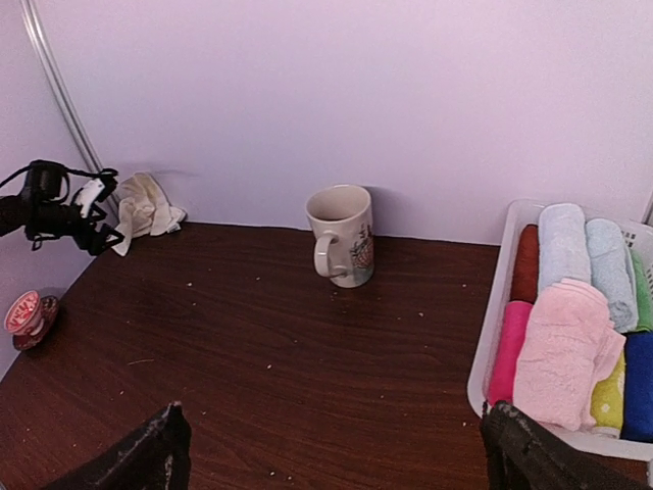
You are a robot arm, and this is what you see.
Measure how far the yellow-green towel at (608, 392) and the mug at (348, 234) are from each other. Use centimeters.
37.5 centimeters

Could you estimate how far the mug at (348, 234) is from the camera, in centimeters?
45.8 centimeters

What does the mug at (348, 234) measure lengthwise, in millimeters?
153 millimeters

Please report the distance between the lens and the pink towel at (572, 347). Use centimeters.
26.4 centimeters

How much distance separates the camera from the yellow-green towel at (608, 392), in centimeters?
25.9 centimeters

